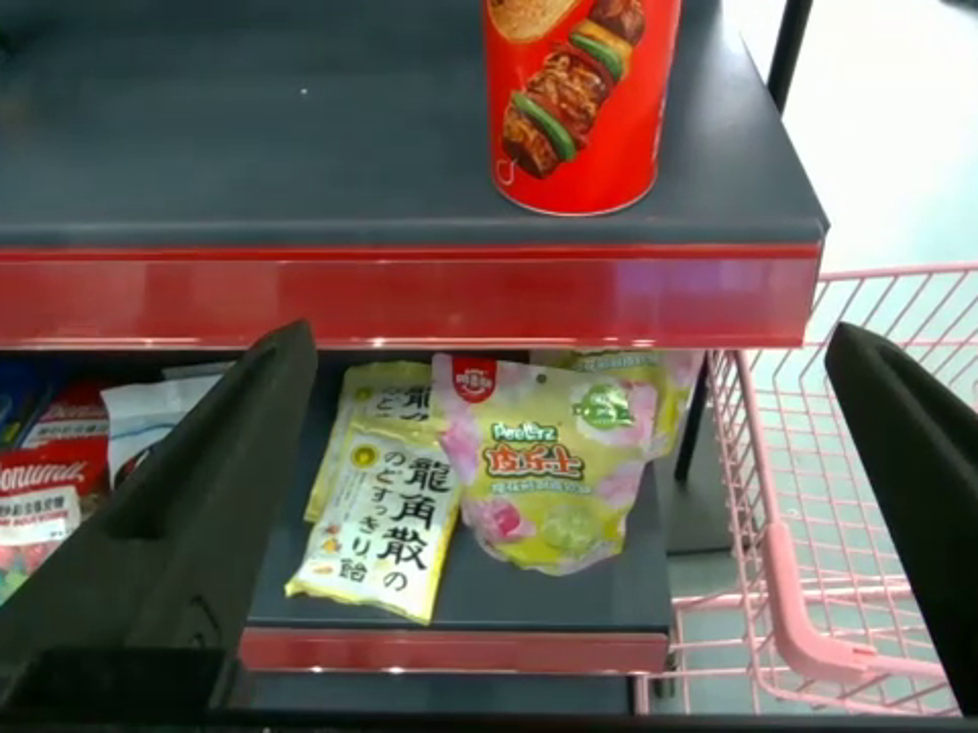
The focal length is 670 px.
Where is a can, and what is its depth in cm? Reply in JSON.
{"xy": [581, 51], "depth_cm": 20.0}
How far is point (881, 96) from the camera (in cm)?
221.4
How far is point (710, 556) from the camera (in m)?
1.111
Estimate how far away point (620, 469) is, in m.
0.494
